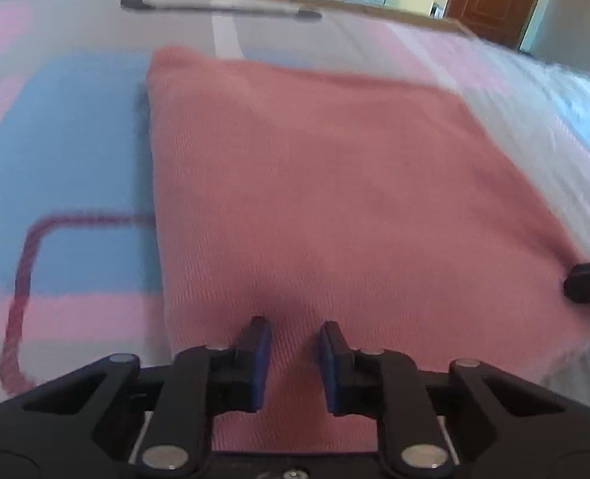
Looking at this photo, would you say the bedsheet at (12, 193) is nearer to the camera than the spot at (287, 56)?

Yes

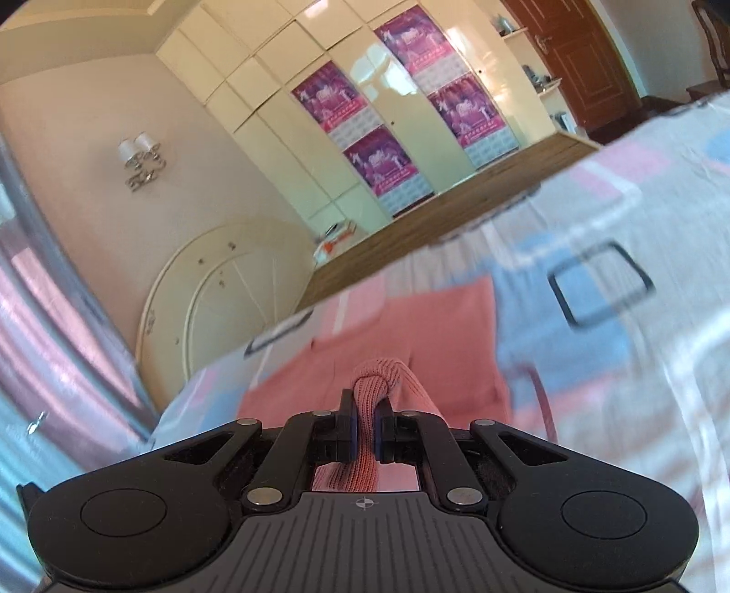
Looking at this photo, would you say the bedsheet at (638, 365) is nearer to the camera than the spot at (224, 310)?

Yes

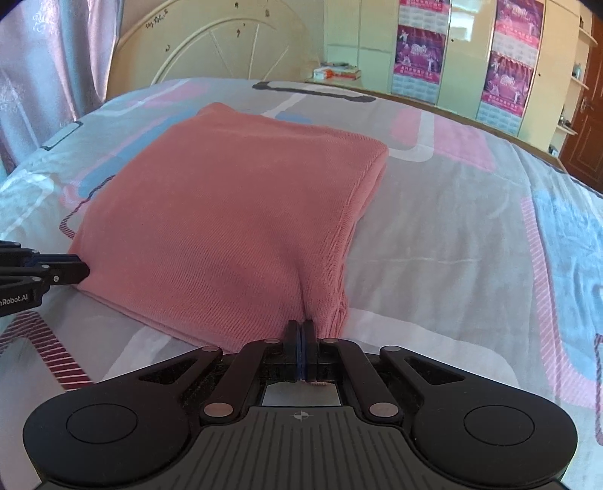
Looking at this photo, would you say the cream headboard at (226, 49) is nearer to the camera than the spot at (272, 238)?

No

